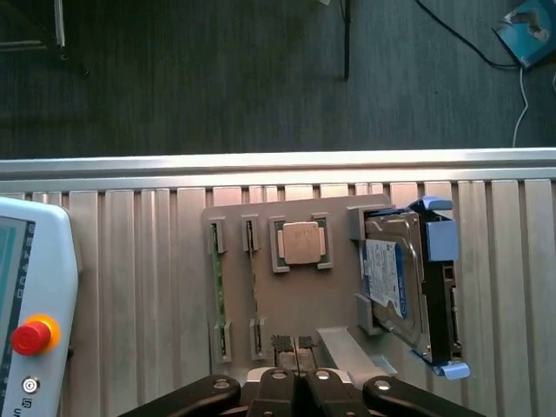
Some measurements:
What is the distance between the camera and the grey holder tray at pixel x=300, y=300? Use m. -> 0.371 m, roughly.
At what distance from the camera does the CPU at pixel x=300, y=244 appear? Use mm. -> 360 mm.
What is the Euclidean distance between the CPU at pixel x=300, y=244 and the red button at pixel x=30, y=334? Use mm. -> Looks like 267 mm.
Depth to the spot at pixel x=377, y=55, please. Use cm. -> That's 128.3 cm.
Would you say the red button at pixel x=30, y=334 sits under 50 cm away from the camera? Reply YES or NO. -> YES.
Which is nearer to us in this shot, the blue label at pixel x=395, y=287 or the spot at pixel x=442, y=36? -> The blue label at pixel x=395, y=287 sits closer.
